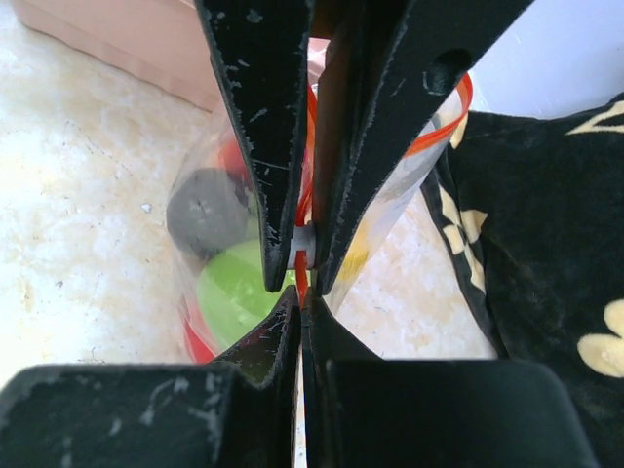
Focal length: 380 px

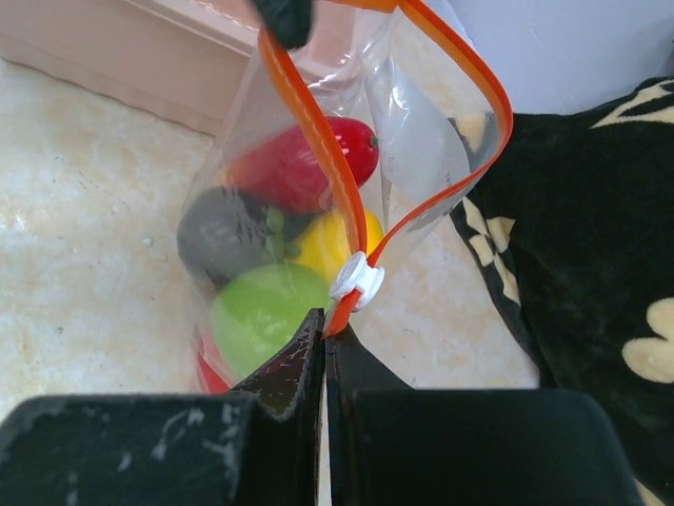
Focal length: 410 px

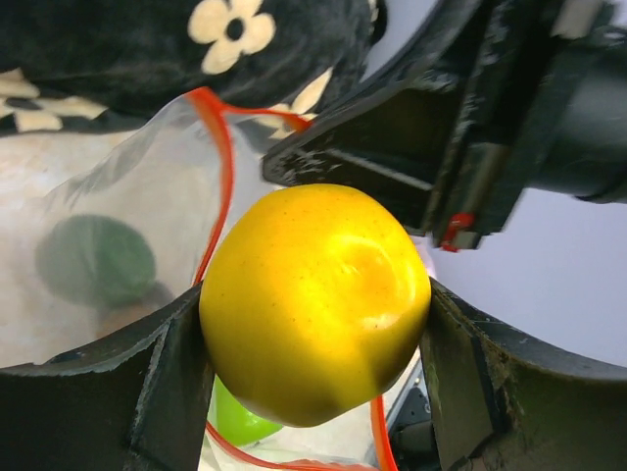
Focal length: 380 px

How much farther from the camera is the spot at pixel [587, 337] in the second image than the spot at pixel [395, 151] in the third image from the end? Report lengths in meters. 0.332m.
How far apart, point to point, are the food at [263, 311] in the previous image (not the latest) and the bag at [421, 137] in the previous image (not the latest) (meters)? ~0.151m.
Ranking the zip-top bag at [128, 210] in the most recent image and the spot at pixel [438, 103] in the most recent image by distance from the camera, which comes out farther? The zip-top bag at [128, 210] in the most recent image.
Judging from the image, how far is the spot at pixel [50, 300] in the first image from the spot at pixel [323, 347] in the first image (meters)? ~0.279m.
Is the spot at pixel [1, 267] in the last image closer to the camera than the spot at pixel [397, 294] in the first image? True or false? True.
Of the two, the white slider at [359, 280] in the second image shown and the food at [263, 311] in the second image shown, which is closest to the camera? The white slider.
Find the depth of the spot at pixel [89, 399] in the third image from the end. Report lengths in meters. ~0.032m.
